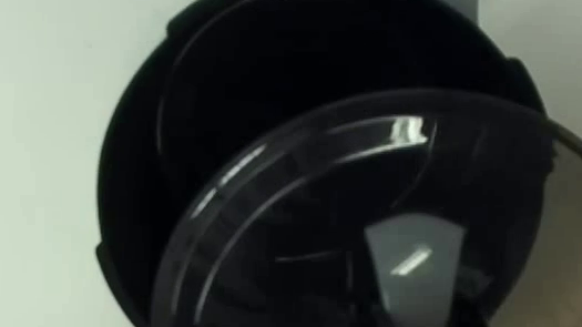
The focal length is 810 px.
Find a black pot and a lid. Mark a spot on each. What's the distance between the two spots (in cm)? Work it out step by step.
Black pot: at (246, 63), depth ~ 19.3 cm
Lid: at (257, 286), depth ~ 18.0 cm
Gap in the image plane ~ 5.2 cm
Depth gap = 19.3 - 18.0 = 1.3 cm
Distance = sqrt(gap in the image plane**2 + depth gap**2) = sqrt(5.2**2 + 1.3**2) = 5.4 cm
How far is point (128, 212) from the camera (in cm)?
20.4
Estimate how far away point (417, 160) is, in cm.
17.0
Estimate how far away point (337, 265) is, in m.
0.178
